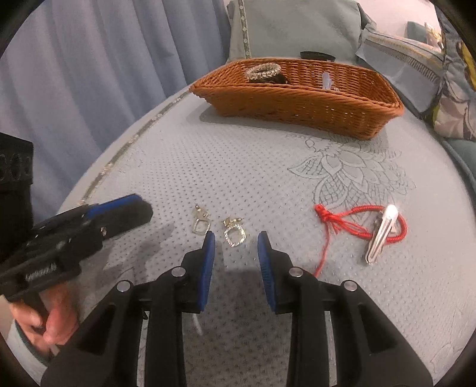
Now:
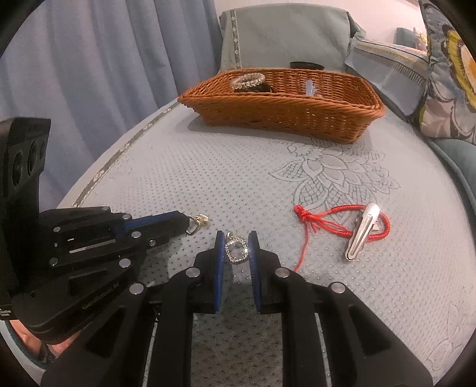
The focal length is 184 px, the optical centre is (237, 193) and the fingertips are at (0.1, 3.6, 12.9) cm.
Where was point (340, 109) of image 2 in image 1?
[360, 105]
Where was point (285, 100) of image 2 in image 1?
[304, 93]
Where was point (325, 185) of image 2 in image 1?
[344, 184]
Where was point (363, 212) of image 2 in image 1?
[382, 214]
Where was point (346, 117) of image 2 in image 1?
[366, 113]
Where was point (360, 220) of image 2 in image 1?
[380, 222]
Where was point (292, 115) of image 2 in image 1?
[310, 108]
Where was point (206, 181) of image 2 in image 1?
[222, 176]
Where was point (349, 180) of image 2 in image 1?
[367, 178]
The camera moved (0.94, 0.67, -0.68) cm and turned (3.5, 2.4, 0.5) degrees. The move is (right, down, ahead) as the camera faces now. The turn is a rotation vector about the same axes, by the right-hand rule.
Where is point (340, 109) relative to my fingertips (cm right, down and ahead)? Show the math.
Match in image 1: (360, 105)
Lens distortion: too large to triangulate
Estimated depth ≈ 14.9 cm
Right of the camera ≈ 10.4 cm
Down from the camera ≈ -8.4 cm
Offset = (right, down, depth) - fingertips = (10.4, -8.4, 14.9) - (0.1, 3.6, 12.9) = (10.3, -12.0, 2.0) cm
Between the fingers? no
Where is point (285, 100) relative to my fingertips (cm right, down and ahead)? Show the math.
Match in image 1: (304, 93)
Lens distortion: too large to triangulate
Estimated depth ≈ 17.1 cm
Right of the camera ≈ 5.1 cm
Down from the camera ≈ -9.7 cm
Offset = (right, down, depth) - fingertips = (5.1, -9.7, 17.1) - (0.1, 3.6, 12.9) = (5.0, -13.3, 4.2) cm
Between the fingers? no
